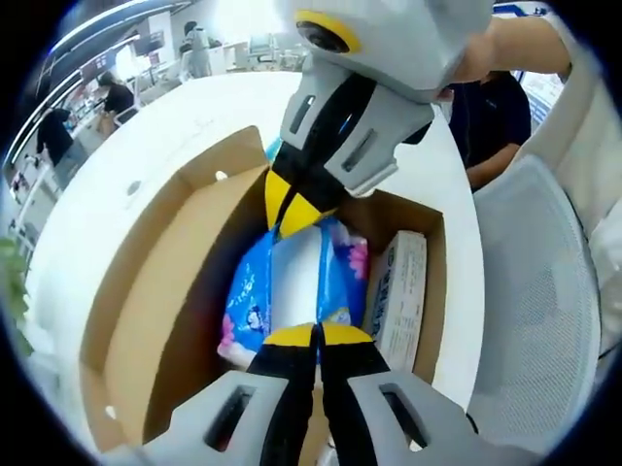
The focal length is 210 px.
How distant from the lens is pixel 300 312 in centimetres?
12.9

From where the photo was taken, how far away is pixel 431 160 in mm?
338

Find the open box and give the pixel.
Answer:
(146,291)

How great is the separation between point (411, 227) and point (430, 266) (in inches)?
1.49

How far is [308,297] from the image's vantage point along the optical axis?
0.436ft

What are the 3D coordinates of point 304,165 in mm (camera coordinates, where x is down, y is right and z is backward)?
(-40, -8, -119)

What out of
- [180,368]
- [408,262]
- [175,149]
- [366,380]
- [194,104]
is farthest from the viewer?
[194,104]

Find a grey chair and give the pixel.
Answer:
(544, 320)

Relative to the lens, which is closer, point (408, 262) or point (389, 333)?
point (389, 333)

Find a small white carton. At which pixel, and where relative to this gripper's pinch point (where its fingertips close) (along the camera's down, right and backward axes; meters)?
(400, 291), offset (-0.007, 0.062, -0.011)

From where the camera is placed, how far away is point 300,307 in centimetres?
13.1

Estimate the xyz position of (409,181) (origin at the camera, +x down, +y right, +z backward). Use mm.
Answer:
(-80, 144, -297)

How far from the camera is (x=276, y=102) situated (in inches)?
17.12

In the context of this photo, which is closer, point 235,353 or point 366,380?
point 366,380

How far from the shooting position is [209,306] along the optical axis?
0.12 metres

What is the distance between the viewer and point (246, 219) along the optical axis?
0.490 feet

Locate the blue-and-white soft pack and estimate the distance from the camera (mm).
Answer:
[292,282], 139 mm

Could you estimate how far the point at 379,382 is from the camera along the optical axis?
51 millimetres

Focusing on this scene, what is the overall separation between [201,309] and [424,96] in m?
0.17

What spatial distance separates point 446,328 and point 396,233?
129mm

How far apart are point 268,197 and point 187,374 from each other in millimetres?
146
